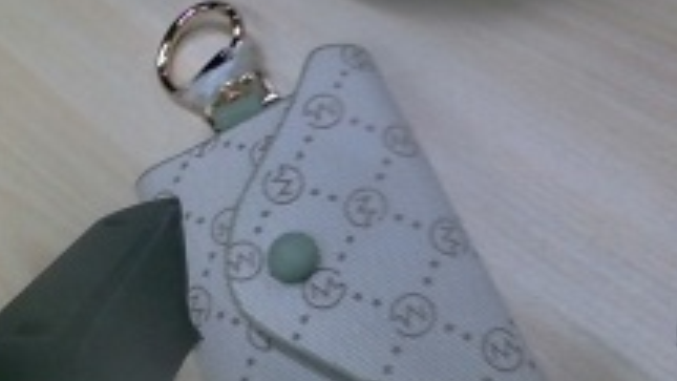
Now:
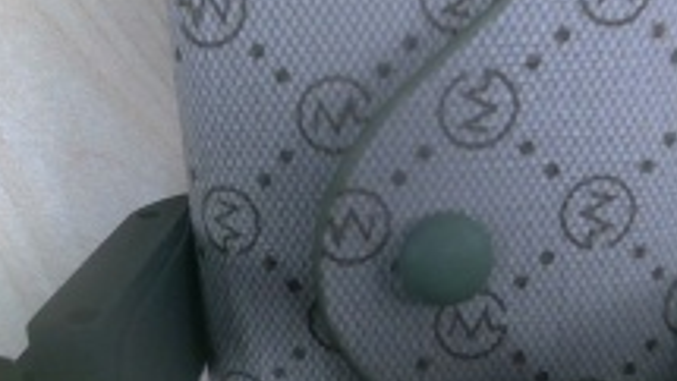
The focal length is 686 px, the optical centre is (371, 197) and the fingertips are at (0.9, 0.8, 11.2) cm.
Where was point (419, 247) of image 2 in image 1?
[276, 255]
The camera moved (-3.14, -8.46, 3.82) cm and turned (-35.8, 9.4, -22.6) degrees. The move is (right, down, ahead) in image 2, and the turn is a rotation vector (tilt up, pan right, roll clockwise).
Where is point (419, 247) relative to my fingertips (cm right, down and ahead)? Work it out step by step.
Same point in image 1: (276, 255)
Lens distortion: small
Corrected for the turn = (276, 255) rotated by (35.8, -9.4, 22.6) degrees = (208, -293)
Parallax in y = -293 − 247 = -540 px
Pixels from centre = -293 − 197 = -490 px
Depth = (focal length × move down − pixels from centre × move ahead) / parallax = (686 × (-8.46) − (-490) × 3.82) / (-540) = (-5803.56 − (-1871.8)) / (-540) = -3931.76 / (-540) = 7.3 cm
Right of the camera = (x − centre x) × depth / focal length = (419 − 371) × 7.3 / 686 = 0.5 cm
Down from the camera = (y − centre y) × depth / focal length = (247 − 197) × 7.3 / 686 = 0.5 cm
Offset = (right, down, depth) − fingertips = (0.5, 0.5, 7.3) − (0.9, 0.8, 11.2) = (-0.4, -0.3, -3.9) cm
Would closing now pinch that exact spot? maybe
